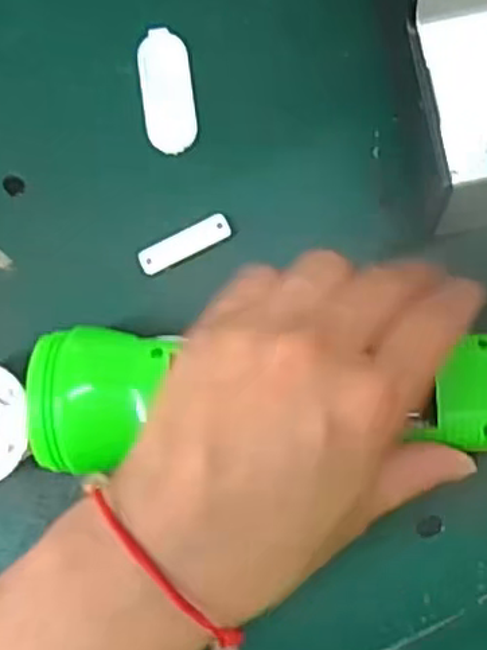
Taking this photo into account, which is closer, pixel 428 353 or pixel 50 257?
pixel 428 353

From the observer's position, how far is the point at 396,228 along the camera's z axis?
0.323m

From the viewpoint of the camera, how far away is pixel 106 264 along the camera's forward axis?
1.093 feet

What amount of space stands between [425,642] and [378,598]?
25 mm

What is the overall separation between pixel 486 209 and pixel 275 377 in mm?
142

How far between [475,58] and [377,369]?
0.104 meters

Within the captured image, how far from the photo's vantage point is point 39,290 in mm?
342

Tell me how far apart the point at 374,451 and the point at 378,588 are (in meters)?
0.115

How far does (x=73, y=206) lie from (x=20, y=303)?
4.5 cm

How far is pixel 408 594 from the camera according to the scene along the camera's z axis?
0.307m

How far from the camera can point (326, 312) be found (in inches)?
9.17

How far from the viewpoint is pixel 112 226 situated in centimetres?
33.4

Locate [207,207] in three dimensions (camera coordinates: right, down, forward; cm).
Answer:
(-1.4, -4.7, 33.0)

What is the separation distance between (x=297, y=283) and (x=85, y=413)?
9.4cm

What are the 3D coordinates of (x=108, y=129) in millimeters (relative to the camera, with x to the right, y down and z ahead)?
(-54, -80, 340)

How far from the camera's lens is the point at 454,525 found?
30.7 cm

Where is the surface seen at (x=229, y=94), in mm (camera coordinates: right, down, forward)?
(-5, -95, 338)

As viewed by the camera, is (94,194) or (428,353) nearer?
(428,353)

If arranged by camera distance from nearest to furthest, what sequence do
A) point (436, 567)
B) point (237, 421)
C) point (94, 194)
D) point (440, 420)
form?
1. point (237, 421)
2. point (440, 420)
3. point (436, 567)
4. point (94, 194)

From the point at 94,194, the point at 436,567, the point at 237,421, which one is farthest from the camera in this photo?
the point at 94,194

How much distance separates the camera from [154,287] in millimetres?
329

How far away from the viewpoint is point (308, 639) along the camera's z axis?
309 mm

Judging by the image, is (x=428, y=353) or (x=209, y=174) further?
(x=209, y=174)
